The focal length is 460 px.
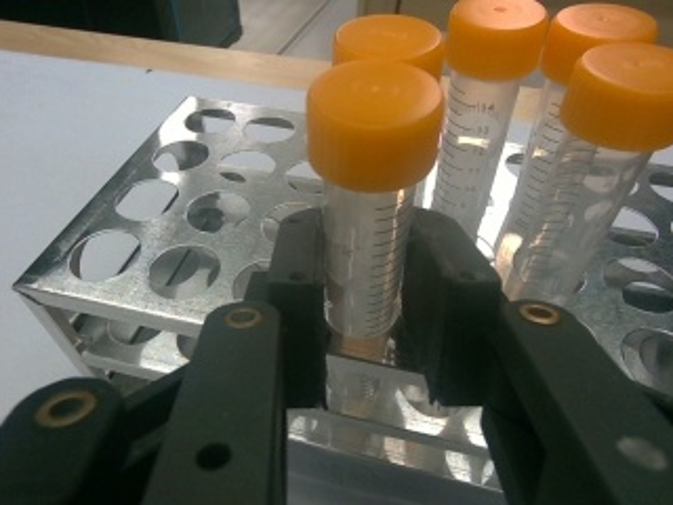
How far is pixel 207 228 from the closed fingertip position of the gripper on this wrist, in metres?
0.051

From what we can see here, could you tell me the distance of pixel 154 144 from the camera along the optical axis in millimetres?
158

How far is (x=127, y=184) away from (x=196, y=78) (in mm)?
240

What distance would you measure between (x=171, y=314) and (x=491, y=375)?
0.239 feet

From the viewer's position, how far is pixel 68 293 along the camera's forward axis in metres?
0.113

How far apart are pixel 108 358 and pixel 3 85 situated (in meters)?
0.321

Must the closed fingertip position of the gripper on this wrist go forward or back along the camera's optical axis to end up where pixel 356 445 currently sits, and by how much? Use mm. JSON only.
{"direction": "forward", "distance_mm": 30}

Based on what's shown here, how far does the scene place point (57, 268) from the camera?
0.387 feet

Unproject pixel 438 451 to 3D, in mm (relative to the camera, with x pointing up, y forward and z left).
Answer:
(-61, 140, -31)

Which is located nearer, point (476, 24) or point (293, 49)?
point (476, 24)

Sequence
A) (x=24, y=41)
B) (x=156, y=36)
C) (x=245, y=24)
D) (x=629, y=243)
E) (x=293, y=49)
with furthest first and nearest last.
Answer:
(x=245, y=24) > (x=293, y=49) > (x=156, y=36) > (x=24, y=41) > (x=629, y=243)

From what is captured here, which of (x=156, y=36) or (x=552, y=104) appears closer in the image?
(x=552, y=104)

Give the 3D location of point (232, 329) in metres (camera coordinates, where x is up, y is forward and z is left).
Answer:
(-0.012, 0.069, 0.016)

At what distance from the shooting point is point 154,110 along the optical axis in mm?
317

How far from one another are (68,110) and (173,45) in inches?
6.57

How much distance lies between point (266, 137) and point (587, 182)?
114mm

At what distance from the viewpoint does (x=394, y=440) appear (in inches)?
5.59

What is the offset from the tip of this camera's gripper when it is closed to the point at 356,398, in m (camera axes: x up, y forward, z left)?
(-0.030, 0.000, 0.003)

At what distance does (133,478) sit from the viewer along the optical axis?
0.060 metres

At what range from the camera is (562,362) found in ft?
0.200

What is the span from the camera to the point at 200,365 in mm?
62

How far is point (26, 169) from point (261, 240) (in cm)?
22.1

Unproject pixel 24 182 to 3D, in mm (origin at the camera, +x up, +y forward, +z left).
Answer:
(41, 260, 180)

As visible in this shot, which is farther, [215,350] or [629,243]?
[629,243]

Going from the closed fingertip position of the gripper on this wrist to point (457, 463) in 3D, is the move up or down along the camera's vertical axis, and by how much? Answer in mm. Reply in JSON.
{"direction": "down", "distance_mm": 56}

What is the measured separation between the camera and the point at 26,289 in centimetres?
11.4

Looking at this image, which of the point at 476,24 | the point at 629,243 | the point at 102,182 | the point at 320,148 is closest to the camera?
the point at 320,148
